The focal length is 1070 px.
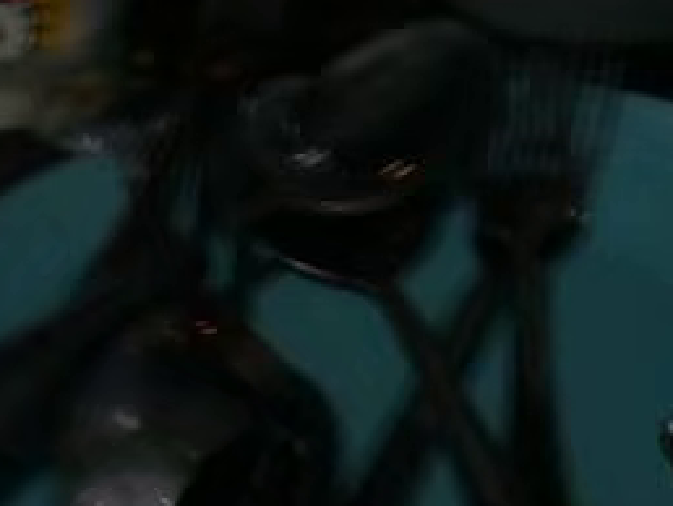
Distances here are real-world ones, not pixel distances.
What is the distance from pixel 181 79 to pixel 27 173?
0.052m

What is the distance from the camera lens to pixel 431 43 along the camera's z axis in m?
0.263

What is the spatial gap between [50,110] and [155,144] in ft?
0.136

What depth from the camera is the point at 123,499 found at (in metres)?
0.175

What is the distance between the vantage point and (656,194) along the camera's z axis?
0.790ft

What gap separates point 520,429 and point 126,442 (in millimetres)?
69

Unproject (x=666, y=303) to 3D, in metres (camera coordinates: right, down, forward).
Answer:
(0.069, 0.011, 0.221)

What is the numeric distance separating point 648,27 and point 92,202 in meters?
0.183

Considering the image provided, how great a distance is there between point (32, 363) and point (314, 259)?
63 millimetres

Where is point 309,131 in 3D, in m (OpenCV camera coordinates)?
(-0.007, -0.027, 0.245)

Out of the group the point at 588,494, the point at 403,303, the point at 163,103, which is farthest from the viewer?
the point at 163,103

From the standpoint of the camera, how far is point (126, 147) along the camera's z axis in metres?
0.262

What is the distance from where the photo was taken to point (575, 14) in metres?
0.331

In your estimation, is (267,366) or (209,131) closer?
(267,366)

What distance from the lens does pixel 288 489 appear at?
10.0 centimetres

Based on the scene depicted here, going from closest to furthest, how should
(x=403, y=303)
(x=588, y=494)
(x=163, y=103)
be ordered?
(x=588, y=494)
(x=403, y=303)
(x=163, y=103)

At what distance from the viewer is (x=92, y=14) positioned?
12.33 inches

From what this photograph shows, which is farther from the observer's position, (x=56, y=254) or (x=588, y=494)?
(x=56, y=254)

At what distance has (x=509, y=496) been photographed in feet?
0.563

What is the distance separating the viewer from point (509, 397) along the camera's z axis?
19.7 cm

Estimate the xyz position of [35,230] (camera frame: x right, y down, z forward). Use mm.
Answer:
(-67, -5, 241)

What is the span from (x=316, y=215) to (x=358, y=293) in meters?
0.020
